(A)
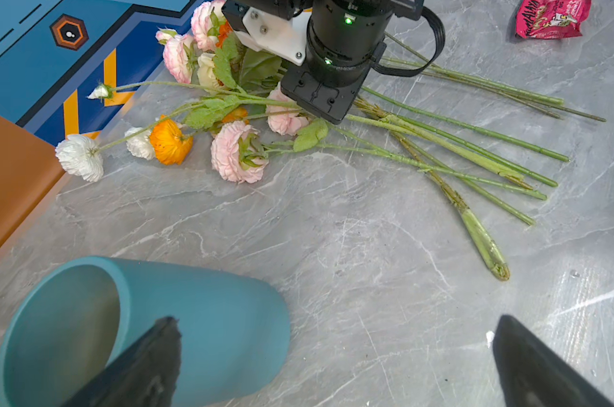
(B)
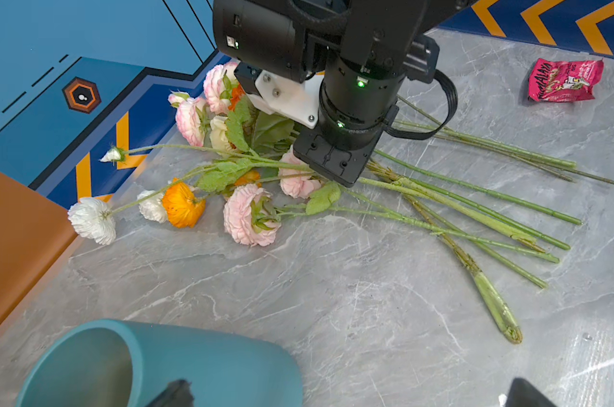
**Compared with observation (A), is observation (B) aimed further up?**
yes

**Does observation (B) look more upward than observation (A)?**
yes

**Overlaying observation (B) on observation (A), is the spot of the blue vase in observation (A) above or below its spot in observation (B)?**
above

